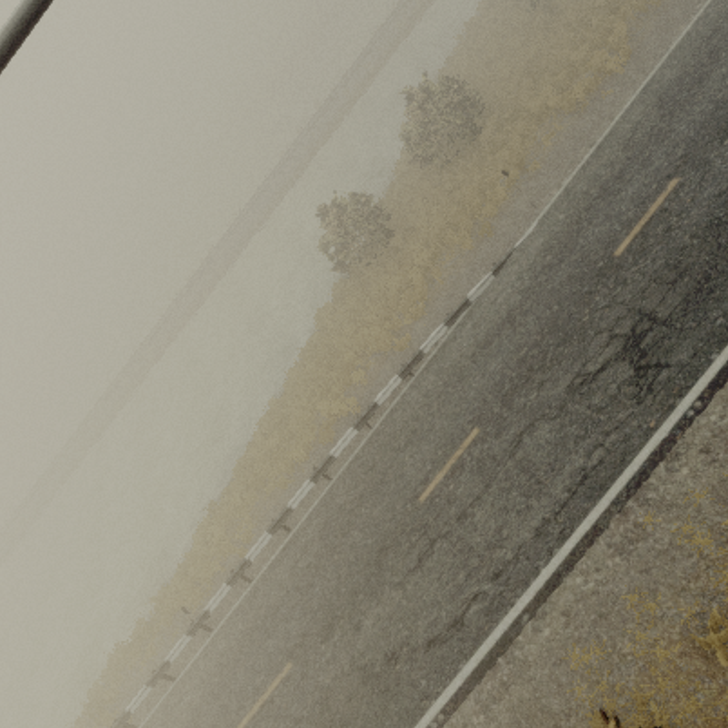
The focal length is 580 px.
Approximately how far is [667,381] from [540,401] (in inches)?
101

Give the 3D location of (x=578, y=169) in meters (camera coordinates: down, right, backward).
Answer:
(-5.64, 6.04, -17.68)

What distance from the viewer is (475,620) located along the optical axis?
11.7 metres

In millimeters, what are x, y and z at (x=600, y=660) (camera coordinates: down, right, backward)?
(4793, 3733, -10021)

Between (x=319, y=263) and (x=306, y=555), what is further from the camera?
(x=319, y=263)

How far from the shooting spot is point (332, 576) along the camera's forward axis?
1502 centimetres

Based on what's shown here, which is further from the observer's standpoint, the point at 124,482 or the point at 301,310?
the point at 124,482

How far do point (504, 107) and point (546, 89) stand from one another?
8.46ft

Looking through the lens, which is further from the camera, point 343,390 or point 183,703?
point 343,390

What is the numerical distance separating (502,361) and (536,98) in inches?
470

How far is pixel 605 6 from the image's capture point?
2172 centimetres

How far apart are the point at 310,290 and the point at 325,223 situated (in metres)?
6.51

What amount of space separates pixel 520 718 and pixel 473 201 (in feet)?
52.9

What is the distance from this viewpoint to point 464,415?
1500 cm

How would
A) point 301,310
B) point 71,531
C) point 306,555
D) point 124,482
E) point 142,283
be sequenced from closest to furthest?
1. point 306,555
2. point 301,310
3. point 124,482
4. point 71,531
5. point 142,283

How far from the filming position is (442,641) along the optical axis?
468 inches

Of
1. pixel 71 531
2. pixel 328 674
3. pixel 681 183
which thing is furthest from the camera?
pixel 71 531

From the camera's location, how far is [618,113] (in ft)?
59.3
